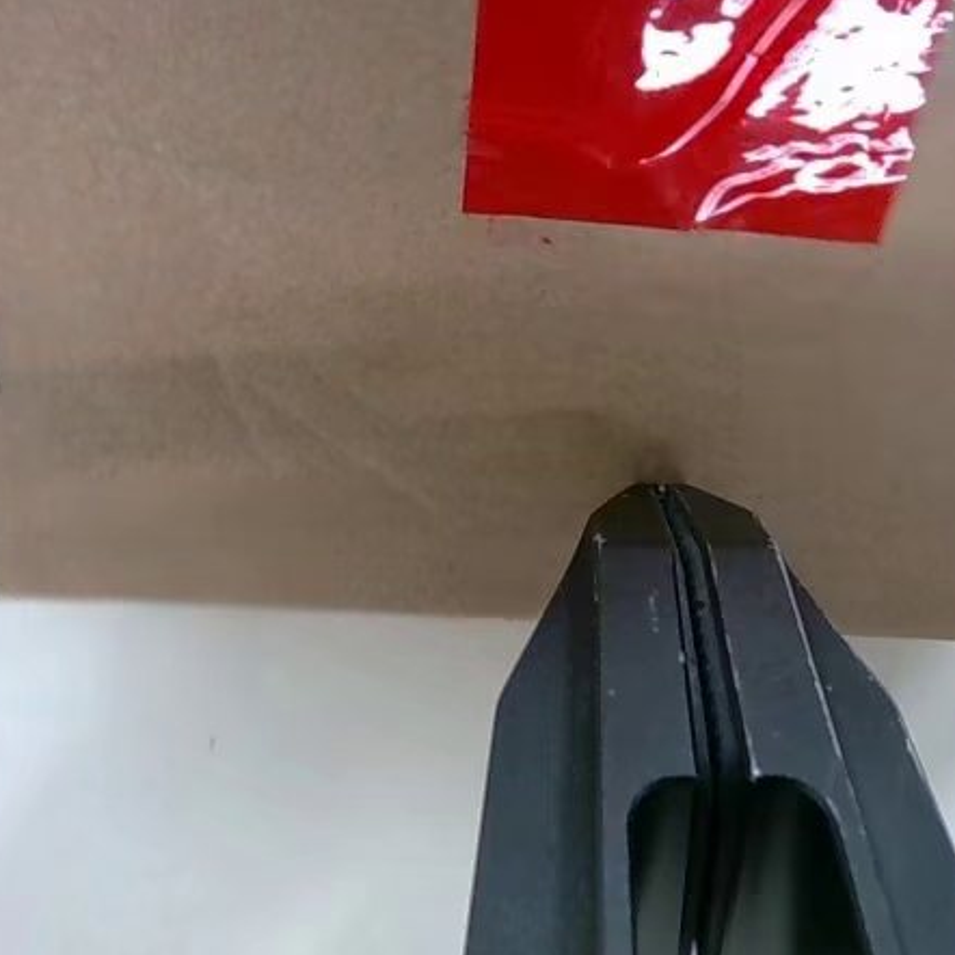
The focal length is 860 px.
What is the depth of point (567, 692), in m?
0.064
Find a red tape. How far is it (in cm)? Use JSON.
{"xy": [705, 76], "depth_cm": 7.9}
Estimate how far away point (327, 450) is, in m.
0.095
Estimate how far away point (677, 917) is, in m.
0.062
